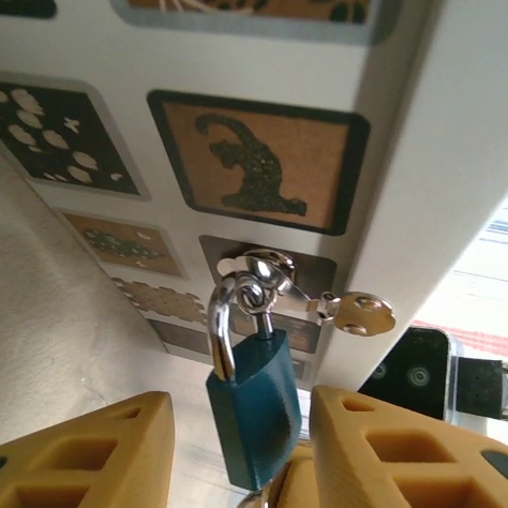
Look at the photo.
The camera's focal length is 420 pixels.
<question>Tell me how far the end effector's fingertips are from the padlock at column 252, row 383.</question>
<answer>I'd put it at 1.8 centimetres.</answer>
